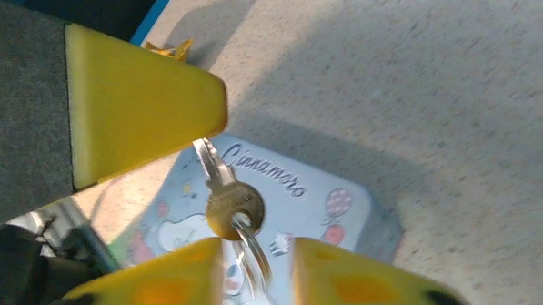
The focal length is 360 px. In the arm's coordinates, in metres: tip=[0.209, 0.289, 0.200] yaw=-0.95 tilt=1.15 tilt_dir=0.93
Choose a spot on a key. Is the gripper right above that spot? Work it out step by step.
Key: pixel (230, 207)
Where the gripper would land: (258, 256)
Offset right in the image ≈ -0.003 m
Offset up in the image ≈ 0.012 m
Image right, in the arm's axes = (cos(yaw), sin(yaw)) = (cos(-0.95), sin(-0.95)) = (0.582, -0.813)
Image up, in the arm's axes = (-sin(yaw), cos(yaw)) = (0.813, 0.582)
Move = offset right × image right + offset up × image up = -0.003 × (0.582, -0.813) + 0.012 × (0.813, 0.582) = (0.008, 0.009) m
New position = tip + move = (0.209, 0.289) + (0.008, 0.009) = (0.217, 0.298) m
Distance to move = √(0.008² + 0.009²) = 0.012 m
Lined up (within 0.02 m)? 0.012 < 0.02, so yes
